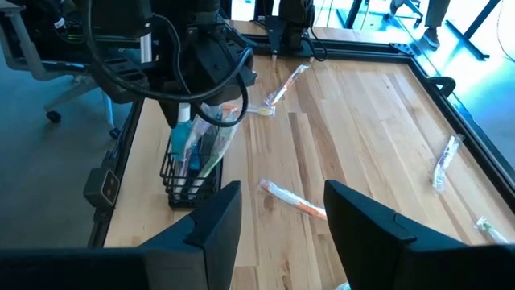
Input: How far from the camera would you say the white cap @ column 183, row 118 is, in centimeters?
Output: 33.3 centimeters
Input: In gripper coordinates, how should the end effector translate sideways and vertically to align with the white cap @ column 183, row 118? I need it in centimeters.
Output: left 11.4 centimeters, then down 2.9 centimeters
